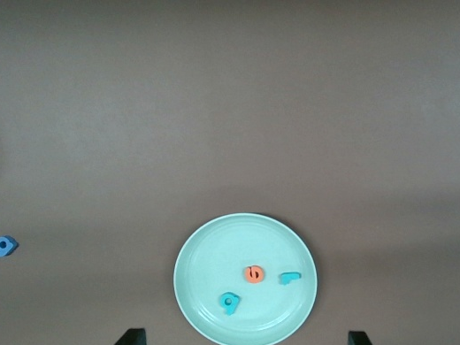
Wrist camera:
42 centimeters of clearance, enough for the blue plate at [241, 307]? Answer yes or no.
Yes.
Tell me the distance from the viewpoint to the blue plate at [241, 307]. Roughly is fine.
50 centimeters.
